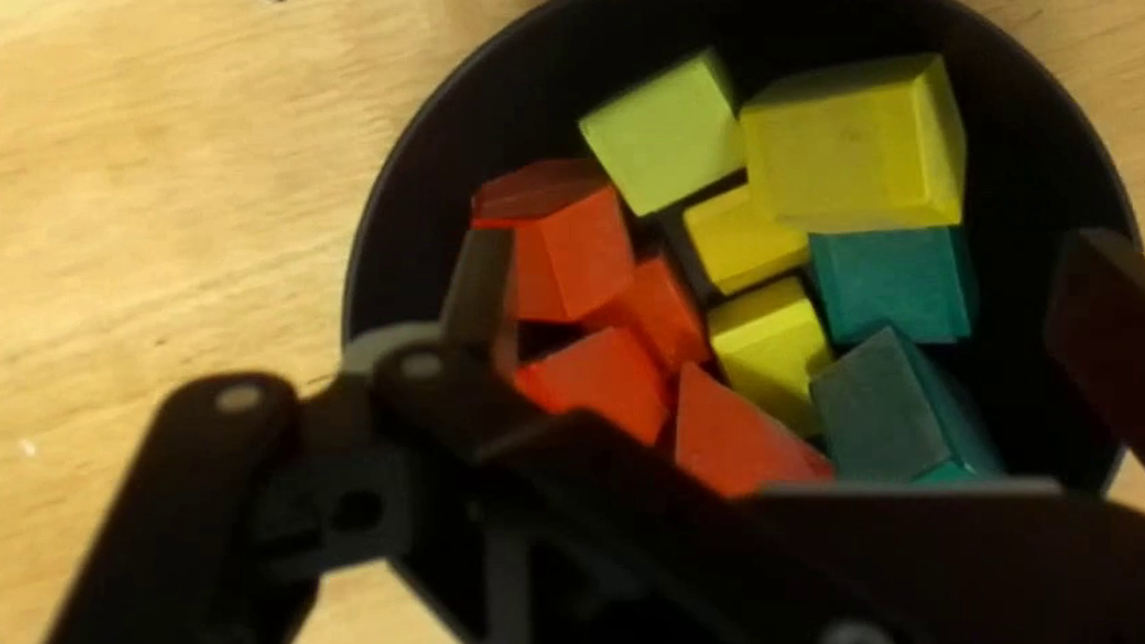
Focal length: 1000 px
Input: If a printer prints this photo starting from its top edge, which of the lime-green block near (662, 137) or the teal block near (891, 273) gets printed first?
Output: The lime-green block.
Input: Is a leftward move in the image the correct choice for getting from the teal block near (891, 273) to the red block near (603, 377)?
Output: Yes.
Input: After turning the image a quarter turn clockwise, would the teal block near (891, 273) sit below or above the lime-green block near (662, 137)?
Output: Below.
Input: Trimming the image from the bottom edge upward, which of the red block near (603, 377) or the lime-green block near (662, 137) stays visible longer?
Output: The lime-green block.
